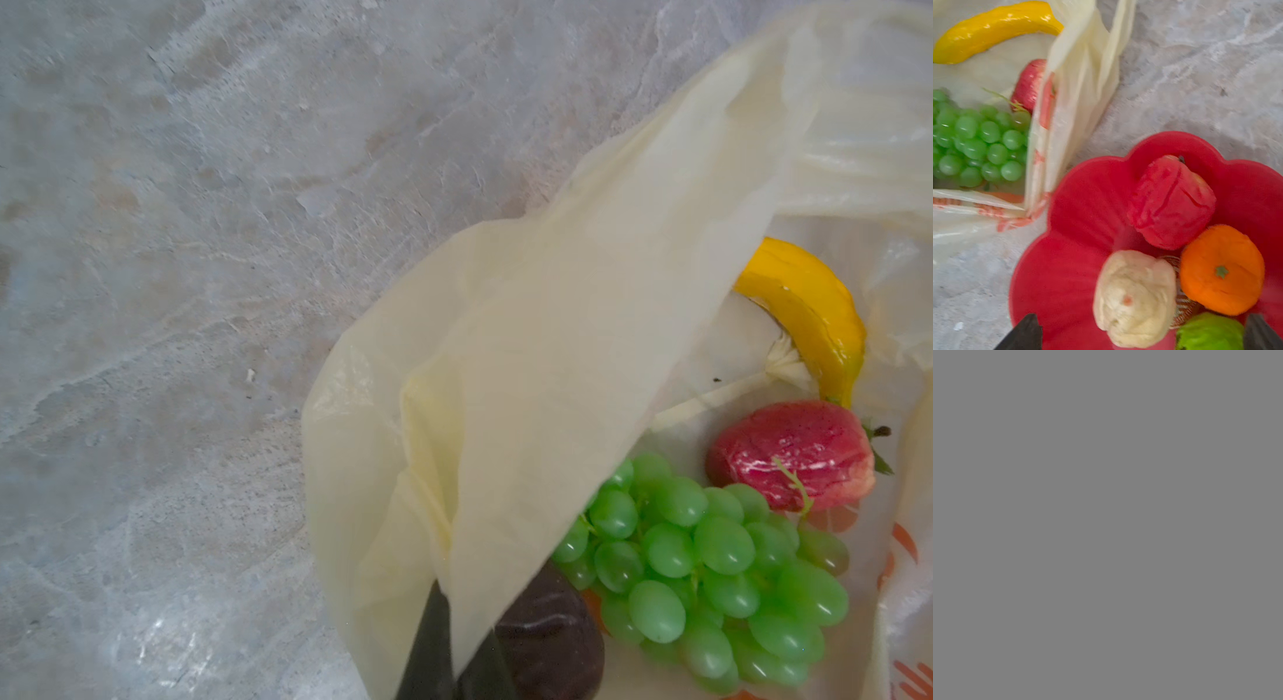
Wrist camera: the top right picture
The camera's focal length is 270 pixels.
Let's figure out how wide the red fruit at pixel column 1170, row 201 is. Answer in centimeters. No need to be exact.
Approximately 6 cm.
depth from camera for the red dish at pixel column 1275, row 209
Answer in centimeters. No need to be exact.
Approximately 24 cm.
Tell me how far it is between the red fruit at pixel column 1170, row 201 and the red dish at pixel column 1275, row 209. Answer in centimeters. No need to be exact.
Approximately 10 cm.
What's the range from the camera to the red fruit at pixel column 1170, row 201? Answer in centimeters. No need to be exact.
Approximately 21 cm.
